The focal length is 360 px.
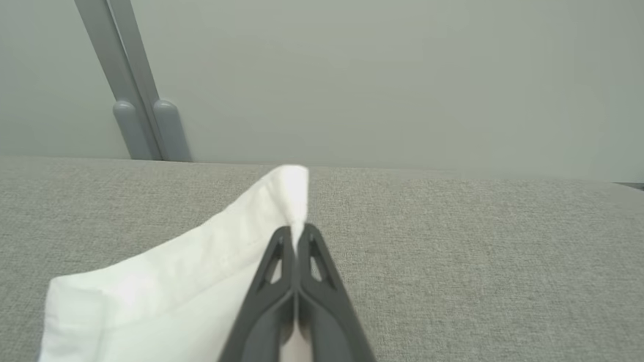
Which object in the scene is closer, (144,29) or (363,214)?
(363,214)

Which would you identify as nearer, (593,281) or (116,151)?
(593,281)

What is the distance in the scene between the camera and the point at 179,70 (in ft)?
1.756

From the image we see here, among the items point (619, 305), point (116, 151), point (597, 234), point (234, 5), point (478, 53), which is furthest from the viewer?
point (116, 151)

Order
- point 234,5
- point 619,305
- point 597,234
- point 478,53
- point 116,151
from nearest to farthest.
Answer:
point 619,305
point 597,234
point 234,5
point 478,53
point 116,151

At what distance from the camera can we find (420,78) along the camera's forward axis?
22.40 inches

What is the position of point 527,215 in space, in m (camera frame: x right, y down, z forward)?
(0.150, 0.026, 0.279)

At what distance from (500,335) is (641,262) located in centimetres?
13.3

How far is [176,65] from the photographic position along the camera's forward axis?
20.80 inches

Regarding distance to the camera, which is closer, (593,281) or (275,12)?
(593,281)

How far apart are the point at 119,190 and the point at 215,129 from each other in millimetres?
363

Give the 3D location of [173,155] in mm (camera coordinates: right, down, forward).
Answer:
(-271, -47, 637)

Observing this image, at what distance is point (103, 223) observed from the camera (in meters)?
0.232

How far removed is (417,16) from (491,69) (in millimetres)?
147

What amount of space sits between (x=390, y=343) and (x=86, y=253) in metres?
0.191

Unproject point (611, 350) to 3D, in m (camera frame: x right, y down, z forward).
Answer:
(0.158, 0.093, 0.203)

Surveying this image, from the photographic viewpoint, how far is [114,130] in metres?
0.600

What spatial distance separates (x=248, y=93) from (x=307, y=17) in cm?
14.4

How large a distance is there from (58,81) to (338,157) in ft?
1.559

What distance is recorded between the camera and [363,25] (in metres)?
0.510

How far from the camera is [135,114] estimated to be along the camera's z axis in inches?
22.69

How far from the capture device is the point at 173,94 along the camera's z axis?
561 mm

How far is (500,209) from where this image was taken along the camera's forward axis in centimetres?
28.2
